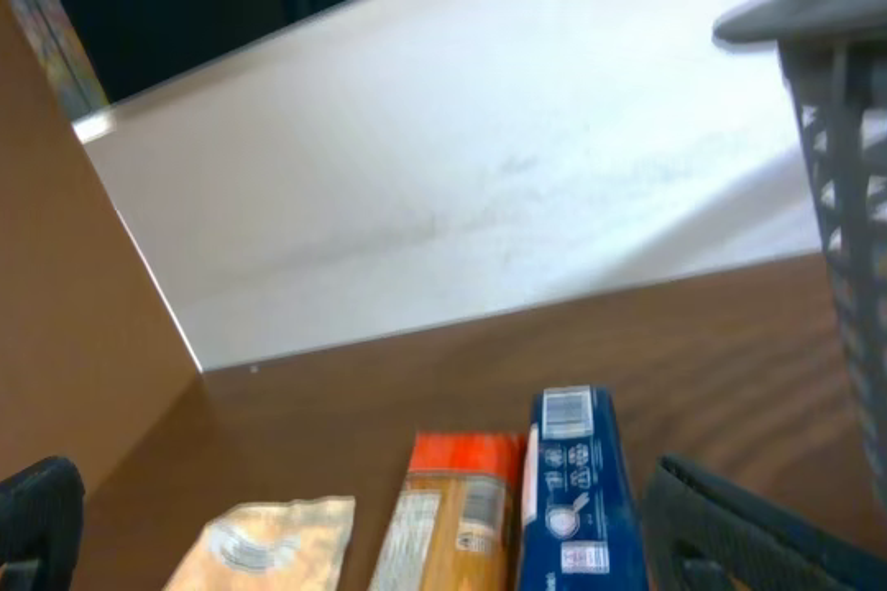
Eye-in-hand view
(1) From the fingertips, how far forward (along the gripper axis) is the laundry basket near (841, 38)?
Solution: 109mm
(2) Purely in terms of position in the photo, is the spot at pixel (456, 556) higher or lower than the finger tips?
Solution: Lower
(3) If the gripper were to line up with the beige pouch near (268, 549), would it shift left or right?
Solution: Left
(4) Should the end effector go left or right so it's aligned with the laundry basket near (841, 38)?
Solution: Right
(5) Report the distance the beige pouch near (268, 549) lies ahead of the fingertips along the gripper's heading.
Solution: 217mm
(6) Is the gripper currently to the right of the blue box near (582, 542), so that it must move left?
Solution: No
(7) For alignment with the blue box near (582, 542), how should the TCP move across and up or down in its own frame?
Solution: 101mm right; 154mm down
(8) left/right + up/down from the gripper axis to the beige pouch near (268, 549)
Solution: 89mm left; 290mm down
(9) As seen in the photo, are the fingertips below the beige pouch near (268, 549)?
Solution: No
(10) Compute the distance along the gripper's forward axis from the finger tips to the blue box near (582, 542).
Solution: 113mm
